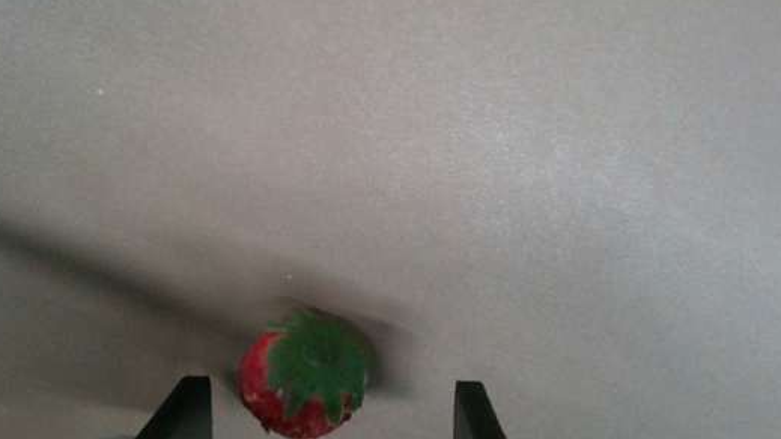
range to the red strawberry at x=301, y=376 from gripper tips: 3.2 centimetres
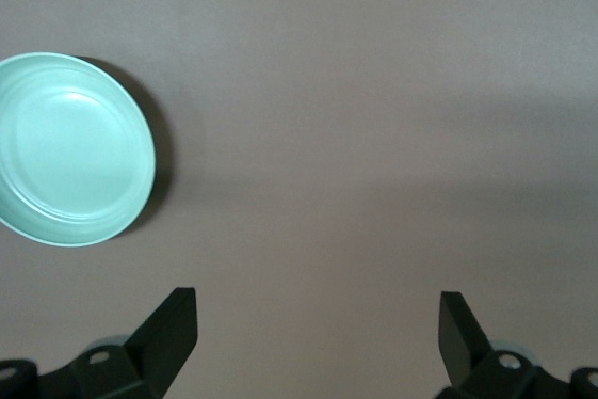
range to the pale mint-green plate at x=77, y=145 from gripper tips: 38.7 centimetres
